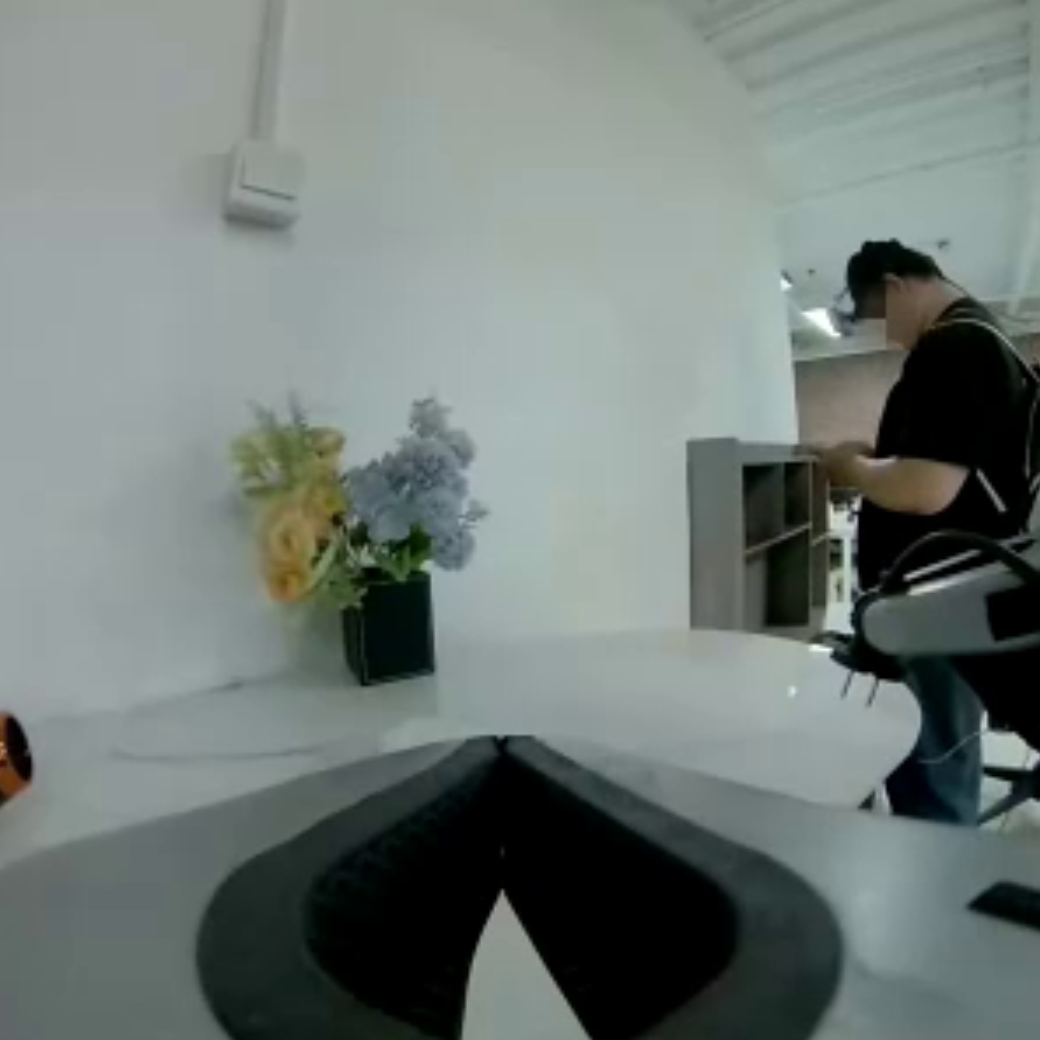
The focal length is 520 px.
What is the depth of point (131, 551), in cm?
48.5
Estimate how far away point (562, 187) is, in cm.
97.3
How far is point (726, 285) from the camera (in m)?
1.531
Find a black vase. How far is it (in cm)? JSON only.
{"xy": [390, 635], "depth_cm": 57.1}
